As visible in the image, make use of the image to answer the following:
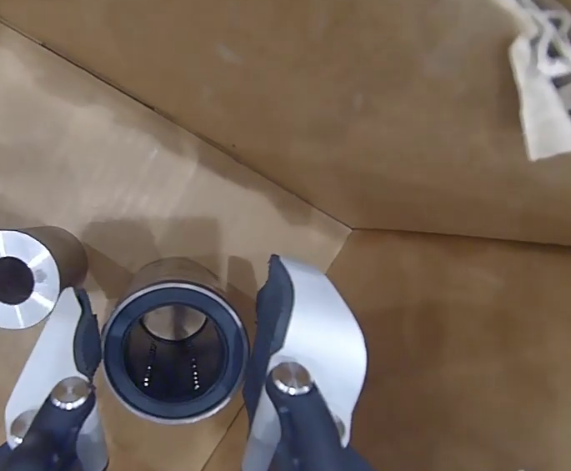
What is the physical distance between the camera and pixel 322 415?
0.081 metres

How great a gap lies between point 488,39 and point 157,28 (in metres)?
0.078

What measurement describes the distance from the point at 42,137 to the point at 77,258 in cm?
6.0

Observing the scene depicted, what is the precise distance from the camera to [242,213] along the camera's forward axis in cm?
19.9

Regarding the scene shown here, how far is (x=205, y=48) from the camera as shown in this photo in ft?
0.335

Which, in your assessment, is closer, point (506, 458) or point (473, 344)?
point (506, 458)

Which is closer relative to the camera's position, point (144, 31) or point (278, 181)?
point (144, 31)

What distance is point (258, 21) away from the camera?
0.261ft

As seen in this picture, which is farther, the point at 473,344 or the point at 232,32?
the point at 473,344

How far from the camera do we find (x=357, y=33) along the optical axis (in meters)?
0.071

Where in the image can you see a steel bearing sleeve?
(175,359)

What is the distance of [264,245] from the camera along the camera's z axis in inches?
8.00

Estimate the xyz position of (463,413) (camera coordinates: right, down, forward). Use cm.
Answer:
(4.3, 4.4, 10.2)

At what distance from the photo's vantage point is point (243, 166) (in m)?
0.198

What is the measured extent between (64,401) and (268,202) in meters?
0.143

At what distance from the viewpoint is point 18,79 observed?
6.59 inches

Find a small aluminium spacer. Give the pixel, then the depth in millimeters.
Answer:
(10,278), 134 millimeters

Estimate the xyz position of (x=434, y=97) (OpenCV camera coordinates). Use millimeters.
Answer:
(25, -23, 78)

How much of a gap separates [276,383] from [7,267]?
11.7 centimetres
